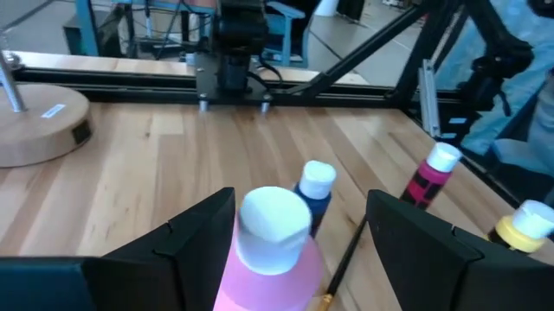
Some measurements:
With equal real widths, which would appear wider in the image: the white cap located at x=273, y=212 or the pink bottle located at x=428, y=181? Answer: the white cap
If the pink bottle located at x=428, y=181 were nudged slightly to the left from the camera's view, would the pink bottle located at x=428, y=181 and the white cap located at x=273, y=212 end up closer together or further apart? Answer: closer together
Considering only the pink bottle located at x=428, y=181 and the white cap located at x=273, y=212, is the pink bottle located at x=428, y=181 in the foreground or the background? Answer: the background
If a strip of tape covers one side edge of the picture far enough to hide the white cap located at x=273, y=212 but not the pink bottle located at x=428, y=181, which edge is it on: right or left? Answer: left
